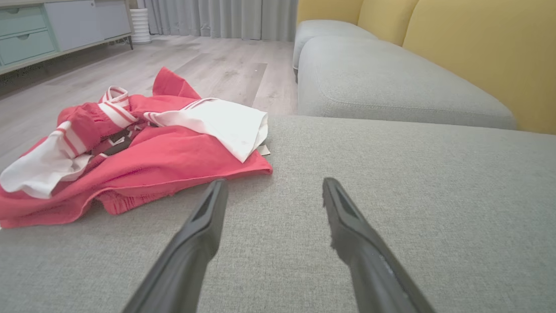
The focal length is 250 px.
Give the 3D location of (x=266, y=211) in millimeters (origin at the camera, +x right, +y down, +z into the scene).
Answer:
(-12, 55, 245)

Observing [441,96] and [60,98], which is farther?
[60,98]

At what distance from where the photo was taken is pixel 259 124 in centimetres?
33.4

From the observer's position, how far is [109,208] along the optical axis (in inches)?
9.11

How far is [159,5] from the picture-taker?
3.435 meters

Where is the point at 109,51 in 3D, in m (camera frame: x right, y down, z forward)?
(-1.796, -1.120, 2.572)

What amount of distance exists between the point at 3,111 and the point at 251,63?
1780 millimetres

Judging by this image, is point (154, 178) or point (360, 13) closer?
point (154, 178)

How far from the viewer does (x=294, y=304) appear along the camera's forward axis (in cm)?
17.7

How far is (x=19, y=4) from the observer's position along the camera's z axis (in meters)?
1.422

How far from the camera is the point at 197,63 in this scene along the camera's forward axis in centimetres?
228.6

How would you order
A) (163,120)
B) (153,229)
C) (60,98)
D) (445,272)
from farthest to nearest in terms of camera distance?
(60,98)
(163,120)
(153,229)
(445,272)

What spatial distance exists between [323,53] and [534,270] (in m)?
1.028

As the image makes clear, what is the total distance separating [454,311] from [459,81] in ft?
2.812

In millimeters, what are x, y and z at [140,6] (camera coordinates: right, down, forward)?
(-1784, -1949, 3157)

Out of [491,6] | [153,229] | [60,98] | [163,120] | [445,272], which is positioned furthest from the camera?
[60,98]

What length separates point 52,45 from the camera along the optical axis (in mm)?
1706

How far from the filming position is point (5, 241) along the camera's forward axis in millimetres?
215

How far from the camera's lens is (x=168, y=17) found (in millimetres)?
3516

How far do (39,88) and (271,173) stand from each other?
2146 mm

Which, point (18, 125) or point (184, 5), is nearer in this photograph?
point (18, 125)

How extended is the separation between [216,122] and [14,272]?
0.224 metres

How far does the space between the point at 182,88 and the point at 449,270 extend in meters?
0.399
